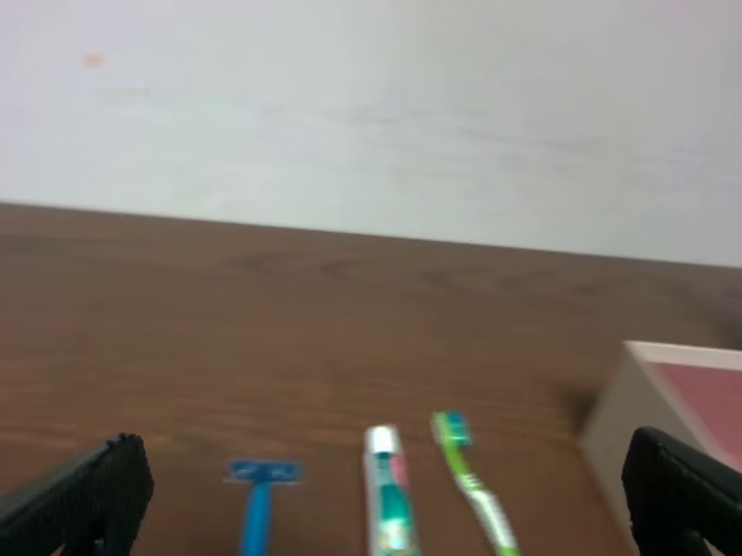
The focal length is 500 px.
How much do the fingers need to go left or right to get in line with the green toothbrush?
right by 53 mm
What forward distance along the gripper's pointing direction separates the fingertips from the green toothbrush?
193 mm
